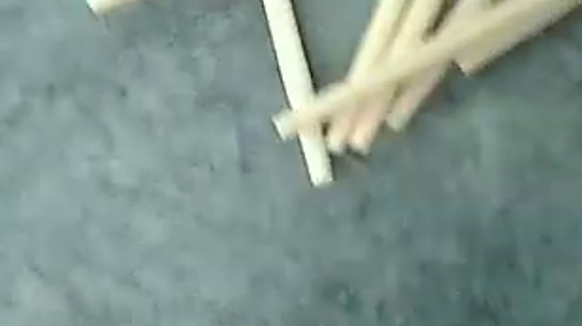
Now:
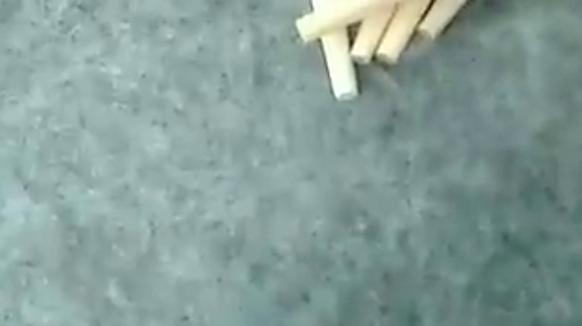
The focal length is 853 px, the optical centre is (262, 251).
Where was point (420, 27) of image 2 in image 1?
[387, 120]
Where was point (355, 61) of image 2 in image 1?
[329, 152]
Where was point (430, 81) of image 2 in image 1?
[398, 168]
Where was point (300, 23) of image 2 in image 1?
[279, 121]
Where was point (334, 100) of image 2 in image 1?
[312, 187]
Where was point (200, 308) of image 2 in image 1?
out of view
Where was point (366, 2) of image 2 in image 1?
[337, 99]
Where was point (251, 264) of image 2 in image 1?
out of view
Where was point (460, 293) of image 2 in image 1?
out of view
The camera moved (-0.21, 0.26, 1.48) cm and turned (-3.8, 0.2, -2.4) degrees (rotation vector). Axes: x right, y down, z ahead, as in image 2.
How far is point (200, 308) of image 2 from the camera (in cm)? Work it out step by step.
Match in image 1: out of view, so can't triangulate
Depth by eye ≈ 13.5 cm
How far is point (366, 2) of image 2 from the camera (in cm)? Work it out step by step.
Match in image 1: (337, 99)
Lens distortion: small
With the camera's turn undone = (337, 99) rotated by (3.8, -0.2, 2.4) degrees = (343, 43)
Disparity in y = 43 - 2 = 41 px
Pixels from centre = 43 - 251 = -208 px
Depth = (focal length × move down - pixels from centre × move ahead) / disparity = (853 × 0.26 - (-208) × 1.48) / 41 = (221.78 - (-307.84)) / 41 = 529.62 / 41 = 12.9 cm
